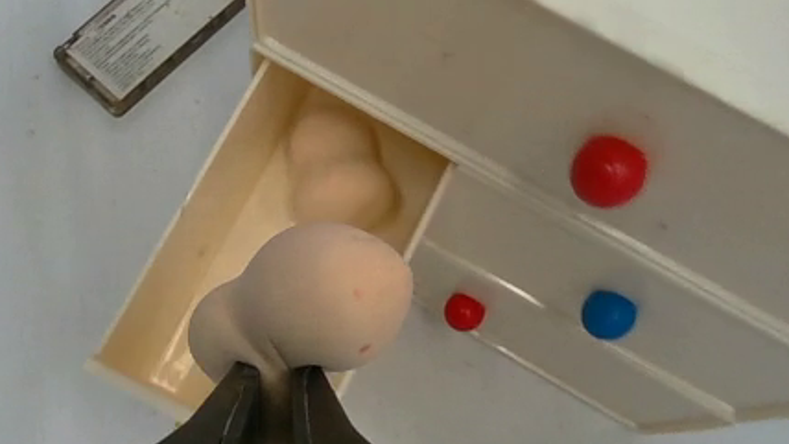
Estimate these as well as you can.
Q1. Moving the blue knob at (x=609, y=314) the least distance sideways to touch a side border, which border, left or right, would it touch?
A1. right

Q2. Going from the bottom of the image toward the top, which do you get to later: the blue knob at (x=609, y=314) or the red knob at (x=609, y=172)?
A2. the red knob

